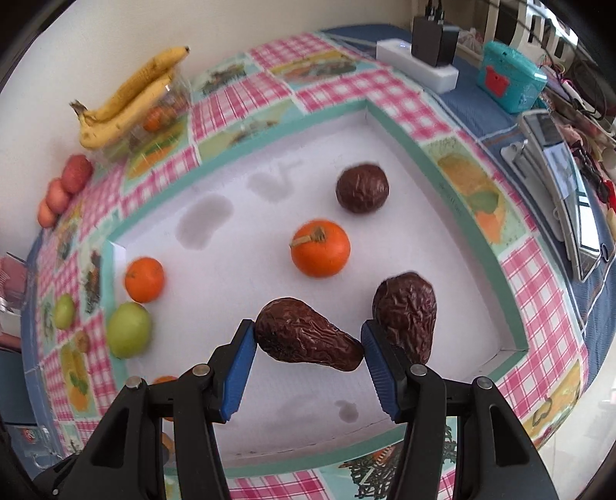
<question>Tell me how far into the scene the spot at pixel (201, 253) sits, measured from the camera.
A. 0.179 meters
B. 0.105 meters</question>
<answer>A. 0.179 meters</answer>
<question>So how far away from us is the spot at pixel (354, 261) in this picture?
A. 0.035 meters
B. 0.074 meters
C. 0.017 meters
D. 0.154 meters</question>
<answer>D. 0.154 meters</answer>
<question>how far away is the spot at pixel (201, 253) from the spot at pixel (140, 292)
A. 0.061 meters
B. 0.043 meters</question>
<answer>A. 0.061 meters</answer>
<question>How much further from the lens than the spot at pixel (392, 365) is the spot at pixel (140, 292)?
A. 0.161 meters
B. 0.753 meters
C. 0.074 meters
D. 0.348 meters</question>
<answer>C. 0.074 meters</answer>
